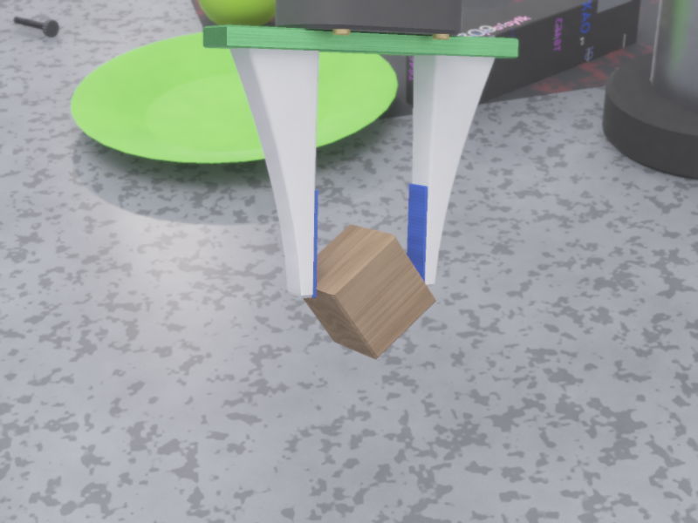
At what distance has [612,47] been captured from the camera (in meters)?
0.839

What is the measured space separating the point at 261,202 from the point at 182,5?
35.8cm

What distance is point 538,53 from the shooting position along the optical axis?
789mm

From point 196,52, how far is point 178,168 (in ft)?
0.515

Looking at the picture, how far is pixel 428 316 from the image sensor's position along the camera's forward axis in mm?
565

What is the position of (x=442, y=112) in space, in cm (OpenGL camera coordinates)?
(2.9, 4.6, -34.5)

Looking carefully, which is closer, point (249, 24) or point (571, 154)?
point (571, 154)

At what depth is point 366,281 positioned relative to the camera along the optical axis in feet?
1.086

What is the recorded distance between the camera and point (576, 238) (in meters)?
0.623

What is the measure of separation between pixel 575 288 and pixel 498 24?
0.846ft

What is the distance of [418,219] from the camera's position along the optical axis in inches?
13.85

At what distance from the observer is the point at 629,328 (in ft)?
1.808

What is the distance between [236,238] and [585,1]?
13.16 inches

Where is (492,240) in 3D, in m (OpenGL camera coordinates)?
(0.080, 0.012, -0.624)

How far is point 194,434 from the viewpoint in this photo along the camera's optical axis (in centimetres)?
49.6

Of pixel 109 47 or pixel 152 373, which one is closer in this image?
pixel 152 373

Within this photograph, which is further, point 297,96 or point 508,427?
point 508,427
